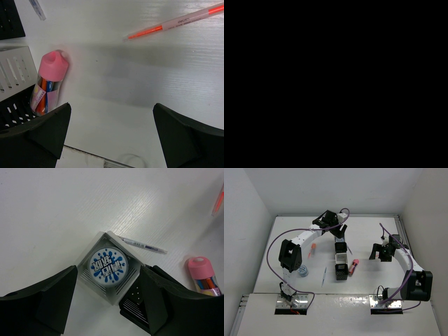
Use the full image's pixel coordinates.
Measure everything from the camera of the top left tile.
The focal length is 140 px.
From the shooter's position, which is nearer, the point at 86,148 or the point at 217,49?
the point at 217,49

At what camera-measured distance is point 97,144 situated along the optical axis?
316mm

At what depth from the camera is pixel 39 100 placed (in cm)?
24.8

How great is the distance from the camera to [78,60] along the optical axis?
236mm

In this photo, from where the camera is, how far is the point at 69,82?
263 millimetres

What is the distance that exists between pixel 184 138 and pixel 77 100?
224 millimetres

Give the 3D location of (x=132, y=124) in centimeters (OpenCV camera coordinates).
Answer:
(3.3, 7.3, 25.7)

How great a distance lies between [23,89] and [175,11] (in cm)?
27.6

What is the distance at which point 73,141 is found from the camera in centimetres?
34.2

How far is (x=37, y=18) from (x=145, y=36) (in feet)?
0.591

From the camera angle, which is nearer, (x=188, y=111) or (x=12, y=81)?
(x=188, y=111)

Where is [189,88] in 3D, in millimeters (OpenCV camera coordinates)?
(106, 4, 194)

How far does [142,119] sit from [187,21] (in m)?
0.164

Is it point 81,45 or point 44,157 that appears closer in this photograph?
point 44,157

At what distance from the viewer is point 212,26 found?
6.11 inches

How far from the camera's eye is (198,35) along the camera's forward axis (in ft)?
0.536

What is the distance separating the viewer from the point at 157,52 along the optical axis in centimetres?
18.7
